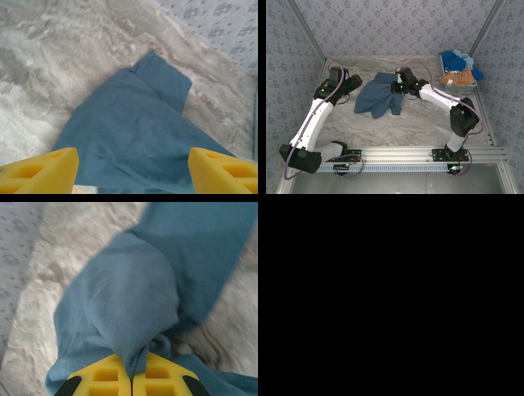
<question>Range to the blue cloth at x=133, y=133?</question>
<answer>0.272 m</answer>
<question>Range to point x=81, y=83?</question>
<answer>0.334 m</answer>
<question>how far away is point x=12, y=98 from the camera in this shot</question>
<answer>0.276 m</answer>
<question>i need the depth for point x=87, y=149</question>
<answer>0.250 m</answer>
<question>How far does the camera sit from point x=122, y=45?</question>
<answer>0.397 m</answer>
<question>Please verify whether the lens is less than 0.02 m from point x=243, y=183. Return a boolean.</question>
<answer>False</answer>
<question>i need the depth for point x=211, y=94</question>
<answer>0.506 m</answer>
